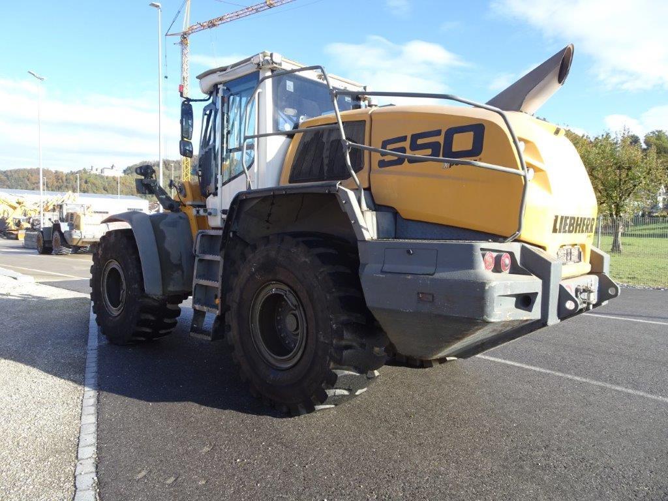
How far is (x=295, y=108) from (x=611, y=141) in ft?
72.5

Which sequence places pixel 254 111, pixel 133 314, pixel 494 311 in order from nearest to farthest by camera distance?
pixel 494 311 → pixel 254 111 → pixel 133 314

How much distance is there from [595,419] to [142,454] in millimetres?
3179

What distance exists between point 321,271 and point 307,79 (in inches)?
88.1

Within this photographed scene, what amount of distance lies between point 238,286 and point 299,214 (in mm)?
773

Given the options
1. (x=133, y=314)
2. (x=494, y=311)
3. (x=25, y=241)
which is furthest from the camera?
(x=25, y=241)

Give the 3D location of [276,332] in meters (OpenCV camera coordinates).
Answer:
(-0.46, 0.66, 4.22)

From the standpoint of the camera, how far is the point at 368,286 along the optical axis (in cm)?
336

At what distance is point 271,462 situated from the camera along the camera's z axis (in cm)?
318

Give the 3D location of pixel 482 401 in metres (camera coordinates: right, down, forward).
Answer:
(1.20, 1.22, 4.23)

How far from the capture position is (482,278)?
9.72 ft

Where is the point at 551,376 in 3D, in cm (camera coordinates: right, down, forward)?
(202, 117, 488)

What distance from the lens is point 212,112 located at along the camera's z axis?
222 inches

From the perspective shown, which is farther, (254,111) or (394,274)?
(254,111)

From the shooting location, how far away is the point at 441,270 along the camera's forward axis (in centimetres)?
310

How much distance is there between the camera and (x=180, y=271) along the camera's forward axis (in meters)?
5.47

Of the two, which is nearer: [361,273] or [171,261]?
[361,273]

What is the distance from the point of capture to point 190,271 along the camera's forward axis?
5.52 m

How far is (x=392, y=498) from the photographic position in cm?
279

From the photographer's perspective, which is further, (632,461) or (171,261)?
(171,261)

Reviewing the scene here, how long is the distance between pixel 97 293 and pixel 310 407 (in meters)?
3.72

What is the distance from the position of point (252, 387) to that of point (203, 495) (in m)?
1.29

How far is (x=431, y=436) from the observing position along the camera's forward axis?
3574 mm
